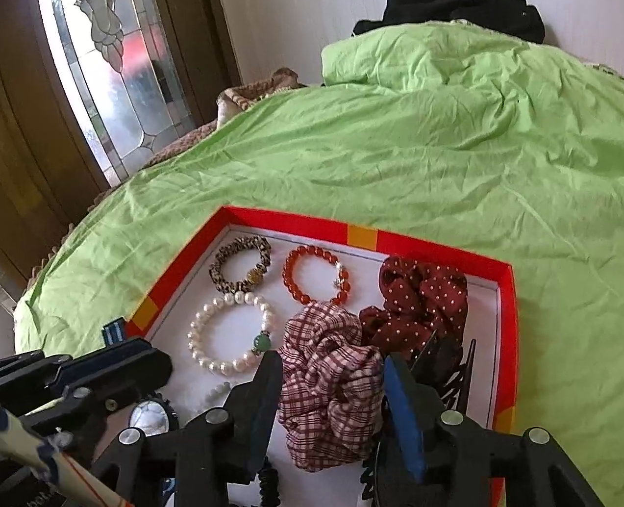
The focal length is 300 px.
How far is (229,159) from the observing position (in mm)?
435

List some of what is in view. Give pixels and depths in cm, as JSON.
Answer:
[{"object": "checked scrunchie", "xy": [333, 392], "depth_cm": 13.0}, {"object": "green bead", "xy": [262, 342], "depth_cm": 19.4}, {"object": "dotted maroon scrunchie", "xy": [419, 306], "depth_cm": 18.1}, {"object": "red-rimmed white tray", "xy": [509, 314], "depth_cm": 17.5}]

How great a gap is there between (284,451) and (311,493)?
0.099 ft

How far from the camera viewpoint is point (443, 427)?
65 mm

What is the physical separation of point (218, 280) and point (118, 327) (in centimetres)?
9.2

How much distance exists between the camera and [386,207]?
295 mm

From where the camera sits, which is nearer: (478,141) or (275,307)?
(275,307)

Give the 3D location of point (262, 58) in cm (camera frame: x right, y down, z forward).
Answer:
(-19.5, -73.3, 94.6)

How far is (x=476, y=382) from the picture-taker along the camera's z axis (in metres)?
0.160

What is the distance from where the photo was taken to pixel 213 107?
95.8cm

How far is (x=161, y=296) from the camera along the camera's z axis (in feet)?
0.752

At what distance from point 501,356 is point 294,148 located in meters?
0.366

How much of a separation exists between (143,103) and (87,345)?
0.837 meters

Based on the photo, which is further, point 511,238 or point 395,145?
point 395,145

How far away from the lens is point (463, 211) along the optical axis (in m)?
0.282

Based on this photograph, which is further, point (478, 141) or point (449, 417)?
point (478, 141)

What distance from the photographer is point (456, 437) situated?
0.061 metres

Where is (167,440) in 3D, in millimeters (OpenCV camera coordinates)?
(-43, 52, 66)
